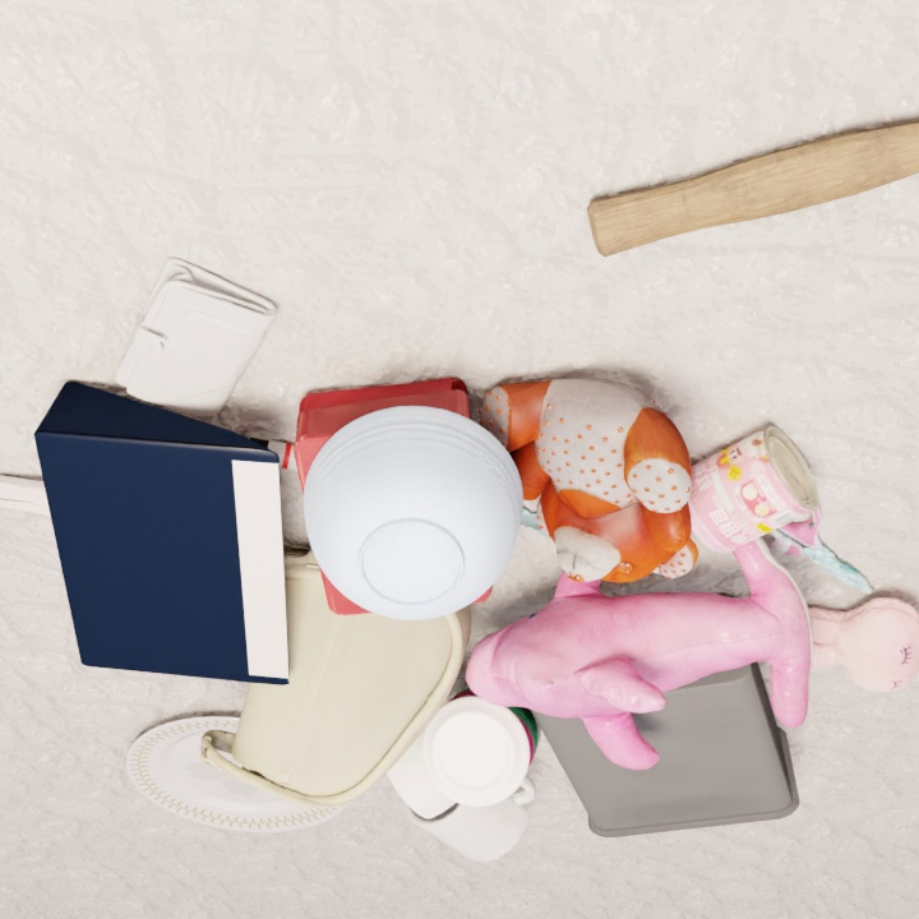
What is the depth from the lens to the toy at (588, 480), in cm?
82.2
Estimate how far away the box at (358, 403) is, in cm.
84.3
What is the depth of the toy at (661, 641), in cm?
88.0
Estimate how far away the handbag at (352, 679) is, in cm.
98.4
